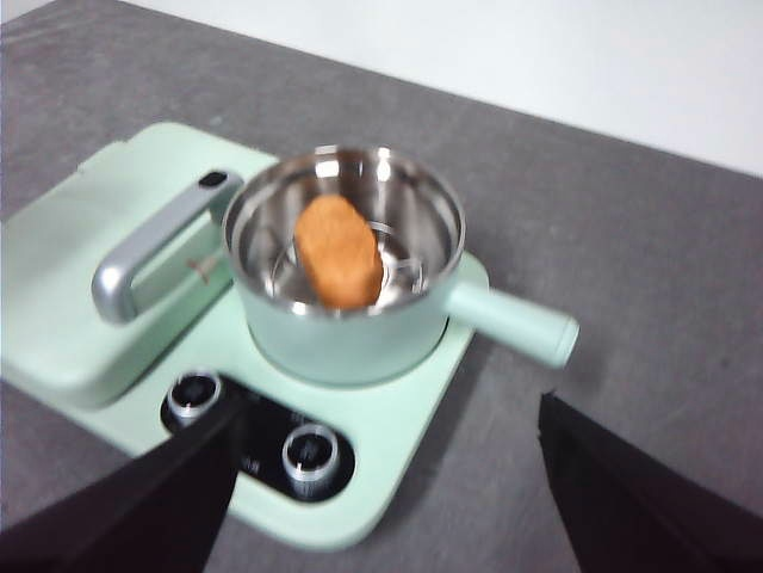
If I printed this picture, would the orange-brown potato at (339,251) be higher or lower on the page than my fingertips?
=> Higher.
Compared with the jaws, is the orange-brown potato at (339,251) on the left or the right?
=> Left.
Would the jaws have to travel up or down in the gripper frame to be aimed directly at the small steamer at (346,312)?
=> Down.
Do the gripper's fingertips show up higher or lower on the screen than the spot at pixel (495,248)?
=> Lower.
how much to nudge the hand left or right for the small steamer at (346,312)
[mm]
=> 26 millimeters left.
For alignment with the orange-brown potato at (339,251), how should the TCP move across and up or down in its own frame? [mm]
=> 33 millimeters left, 31 millimeters down.
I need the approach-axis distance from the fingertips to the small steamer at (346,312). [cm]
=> 17.6 centimeters.
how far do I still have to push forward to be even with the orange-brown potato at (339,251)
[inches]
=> 8.6 inches.
